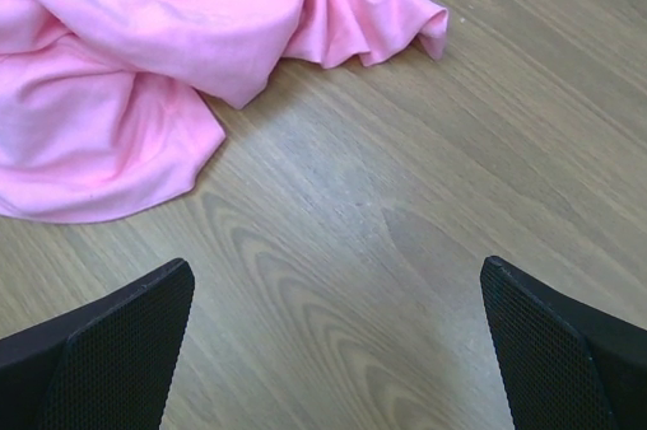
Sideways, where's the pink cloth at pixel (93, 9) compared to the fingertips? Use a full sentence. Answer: The off-center distance of the pink cloth at pixel (93, 9) from the gripper centerline is 12.2 centimetres to the left.
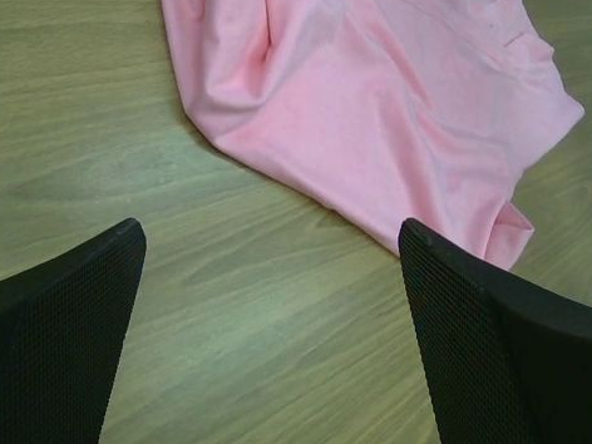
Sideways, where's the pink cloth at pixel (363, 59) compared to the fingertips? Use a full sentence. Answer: The off-center distance of the pink cloth at pixel (363, 59) from the gripper centerline is 6.2 centimetres to the right.
